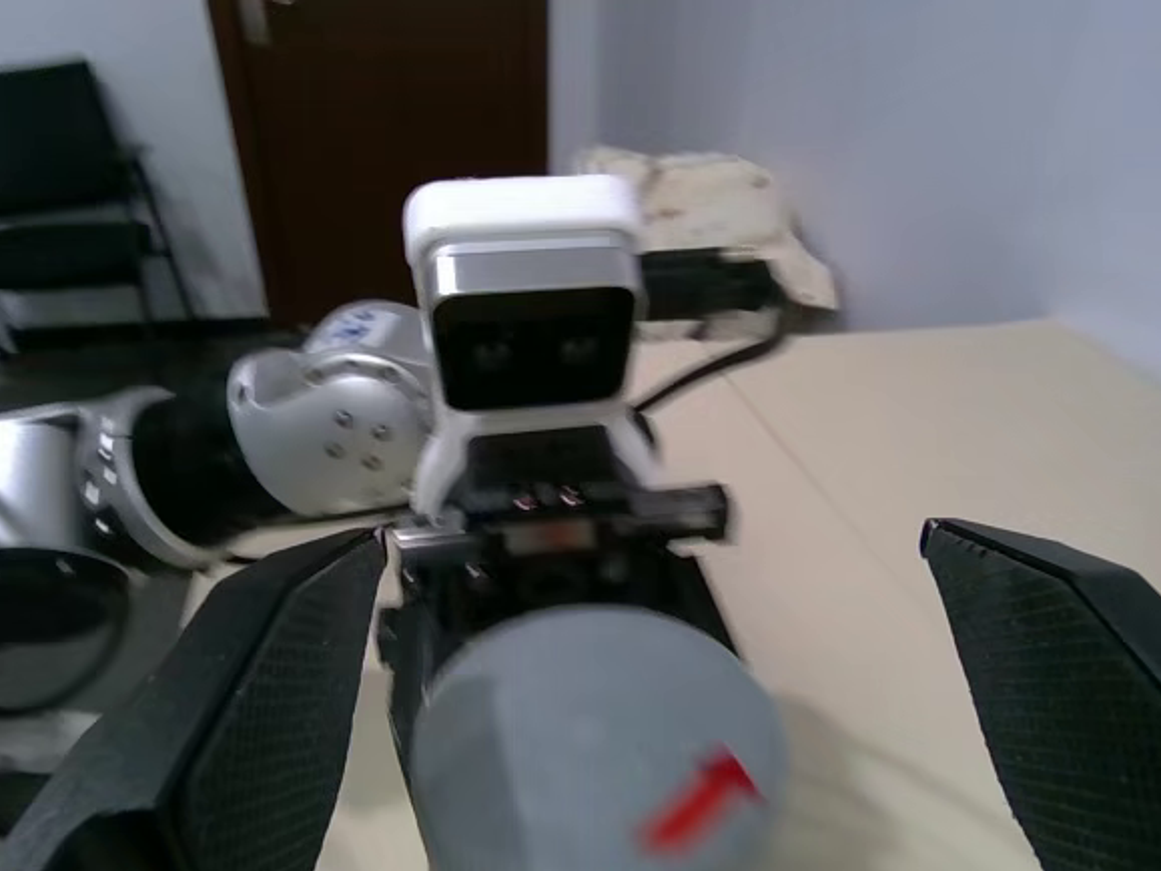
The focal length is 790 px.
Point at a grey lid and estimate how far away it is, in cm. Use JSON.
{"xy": [580, 717], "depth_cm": 9.4}
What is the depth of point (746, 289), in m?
0.185
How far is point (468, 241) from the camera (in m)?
0.145
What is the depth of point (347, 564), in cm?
9.0
